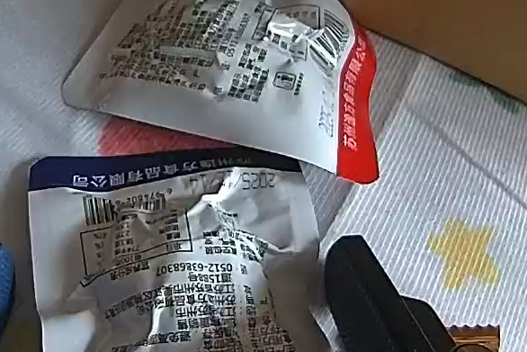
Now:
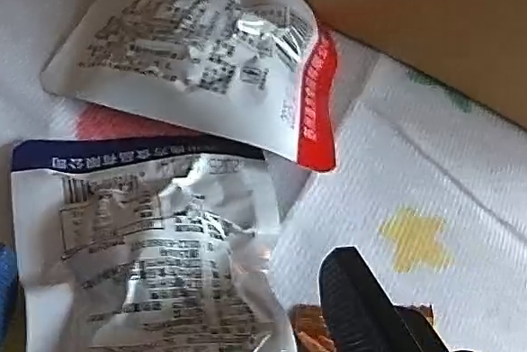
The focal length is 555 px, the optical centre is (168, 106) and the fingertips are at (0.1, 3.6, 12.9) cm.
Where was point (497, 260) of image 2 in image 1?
out of view
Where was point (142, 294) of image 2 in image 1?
[169, 323]
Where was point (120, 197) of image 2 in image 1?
[144, 217]
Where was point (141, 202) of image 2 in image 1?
[168, 221]
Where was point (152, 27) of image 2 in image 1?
[177, 33]
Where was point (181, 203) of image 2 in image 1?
[211, 222]
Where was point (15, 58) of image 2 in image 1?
[34, 70]
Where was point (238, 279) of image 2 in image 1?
[275, 305]
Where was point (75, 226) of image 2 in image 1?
[97, 249]
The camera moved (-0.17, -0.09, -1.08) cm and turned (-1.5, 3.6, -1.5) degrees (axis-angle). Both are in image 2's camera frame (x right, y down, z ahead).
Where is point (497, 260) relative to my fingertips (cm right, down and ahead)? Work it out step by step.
In image 1: out of view, so can't triangulate
Depth by eye ≈ 13.3 cm
Right of the camera ≈ 9.3 cm
Down from the camera ≈ 4.4 cm
From the fingertips = (right, down, depth) - fingertips = (9.3, 4.4, 13.3) - (0.1, 3.6, 12.9) = (9.2, 0.8, 0.4) cm
Between the fingers? no
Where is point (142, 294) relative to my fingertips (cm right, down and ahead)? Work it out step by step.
In image 1: (169, 323)
Lens distortion: large, but it mostly cancels out here
Without the rotation = (169, 323) rotated by (1.5, -3.6, 1.5) degrees = (129, 306)
Disparity in x = 129 - 142 = -13 px
Pixels from centre = 129 - 168 = -39 px
Depth = (focal length * move right - pixels from centre * move ahead) / disparity = (555 * (-0.17) - (-39) * (-1.08)) / (-13) = (-94.35 - 42.12) / (-13) = -136.47 / (-13) = 10.5 cm
Right of the camera = (x - centre x) * depth / focal length = (142 - 168) * 10.5 / 555 = -0.5 cm
Down from the camera = (y - centre y) * depth / focal length = (294 - 106) * 10.5 / 555 = 3.6 cm
From the fingertips = (right, down, depth) - fingertips = (-0.5, 3.6, 10.5) - (0.1, 3.6, 12.9) = (-0.6, 0.0, -2.4) cm
Between the fingers? yes
